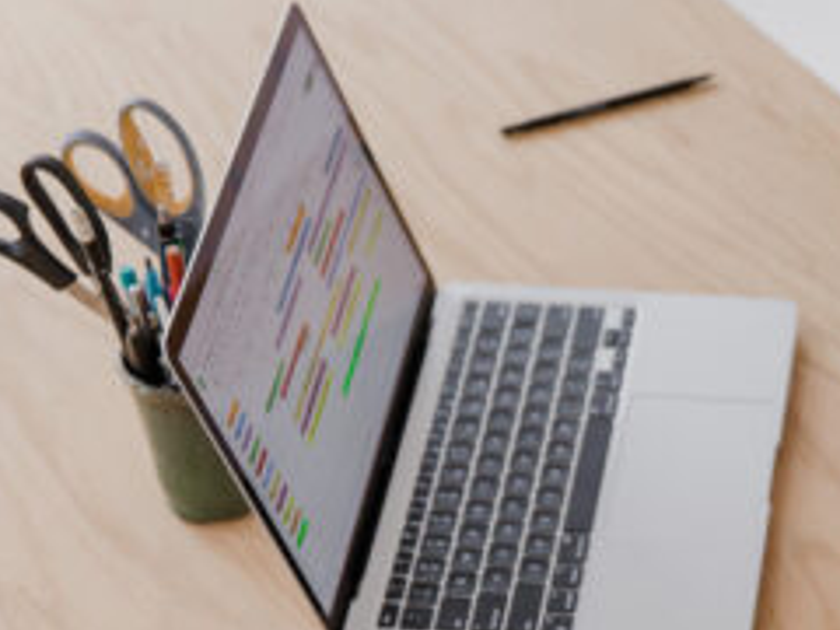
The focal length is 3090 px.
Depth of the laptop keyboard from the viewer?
It's about 1.59 m away.
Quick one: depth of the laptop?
It's about 1.61 m away.
